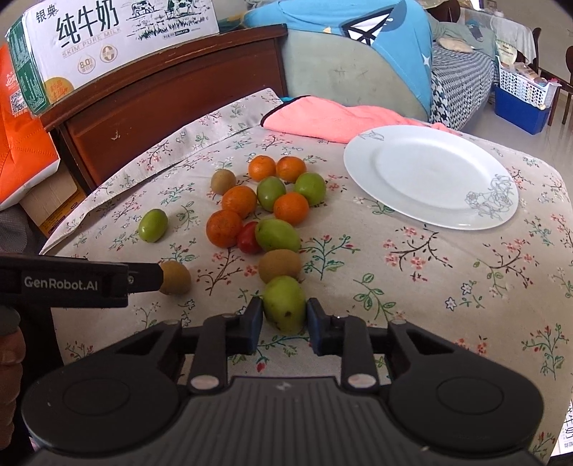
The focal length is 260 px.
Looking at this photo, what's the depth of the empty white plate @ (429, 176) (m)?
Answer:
0.250 metres
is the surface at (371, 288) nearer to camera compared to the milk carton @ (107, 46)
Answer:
yes
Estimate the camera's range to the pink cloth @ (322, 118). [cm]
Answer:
35.1 centimetres
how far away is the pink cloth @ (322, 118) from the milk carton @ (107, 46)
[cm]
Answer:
37.7 centimetres
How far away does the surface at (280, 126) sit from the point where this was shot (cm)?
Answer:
36.9 centimetres
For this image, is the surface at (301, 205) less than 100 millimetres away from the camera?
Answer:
no
